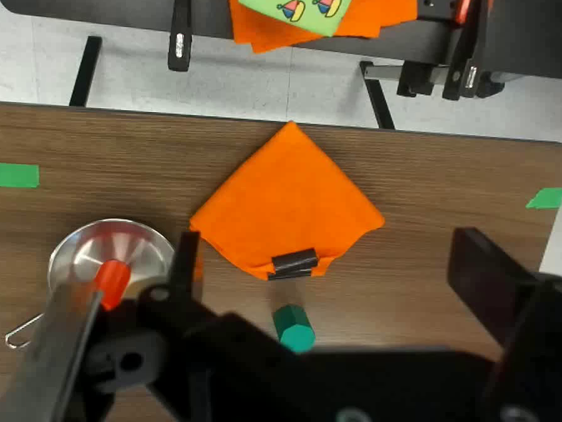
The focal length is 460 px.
Q1. Camera-to-red sauce bottle at x=113, y=279 range?
A1. Roughly 453 millimetres.

Q2. Camera-to-silver pan at x=113, y=243 range?
A2. Roughly 474 millimetres.

Q3. Camera-to-brown table at x=440, y=179 range?
A3. Roughly 483 millimetres.

Q4. Camera-to-black clip at x=294, y=261 range?
A4. Roughly 474 millimetres.

Q5. Camera-to-folded orange cloth at x=286, y=197 range?
A5. Roughly 459 millimetres.

Q6. Camera-to-green cylinder at x=294, y=329 range?
A6. Roughly 492 millimetres.

Q7. Ignore everything else; how wide is the folded orange cloth at x=286, y=197?
A7. Roughly 147 millimetres.

Q8. Measure how far the green cylinder at x=294, y=329 and the brown table at x=440, y=179 are from each other.
A8. Roughly 222 millimetres.

